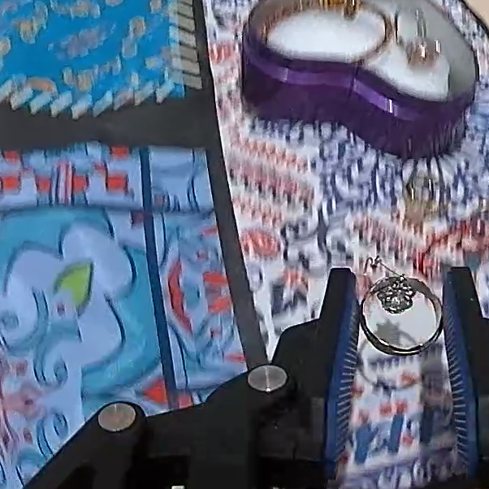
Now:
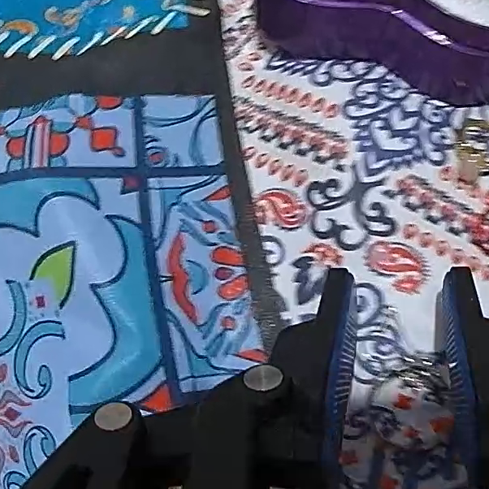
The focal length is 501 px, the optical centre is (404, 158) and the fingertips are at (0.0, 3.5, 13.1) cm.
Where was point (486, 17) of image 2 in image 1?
[432, 88]
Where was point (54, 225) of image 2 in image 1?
[75, 248]
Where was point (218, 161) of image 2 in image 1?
[210, 203]
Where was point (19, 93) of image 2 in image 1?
[44, 140]
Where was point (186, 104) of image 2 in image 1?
[183, 156]
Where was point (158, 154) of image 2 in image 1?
[161, 196]
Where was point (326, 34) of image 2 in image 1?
[300, 101]
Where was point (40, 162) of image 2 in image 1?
[64, 197]
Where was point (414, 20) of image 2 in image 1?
[371, 91]
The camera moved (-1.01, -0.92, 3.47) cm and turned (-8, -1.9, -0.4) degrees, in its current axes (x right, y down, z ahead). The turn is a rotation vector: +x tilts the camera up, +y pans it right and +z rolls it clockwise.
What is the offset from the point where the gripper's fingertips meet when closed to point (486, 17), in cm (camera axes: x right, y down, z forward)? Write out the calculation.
Match in image 1: (432, 88)
Lens distortion: too large to triangulate
Depth by eye ≈ 16.5 cm
Right of the camera ≈ 2.8 cm
Down from the camera ≈ -4.8 cm
Offset = (right, down, depth) - fingertips = (2.8, -4.8, 16.5) - (0.0, 3.5, 13.1) = (2.8, -8.3, 3.4) cm
Is that point where the fingertips would close? no
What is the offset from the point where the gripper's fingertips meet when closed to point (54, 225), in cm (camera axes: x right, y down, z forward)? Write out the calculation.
Match in image 1: (75, 248)
Lens distortion: too large to triangulate
Depth by eye ≈ 11.3 cm
Right of the camera ≈ -9.7 cm
Down from the camera ≈ 1.8 cm
Offset = (right, down, depth) - fingertips = (-9.7, 1.8, 11.3) - (0.0, 3.5, 13.1) = (-9.7, -1.7, -1.8) cm
Is that point where the fingertips would close? no
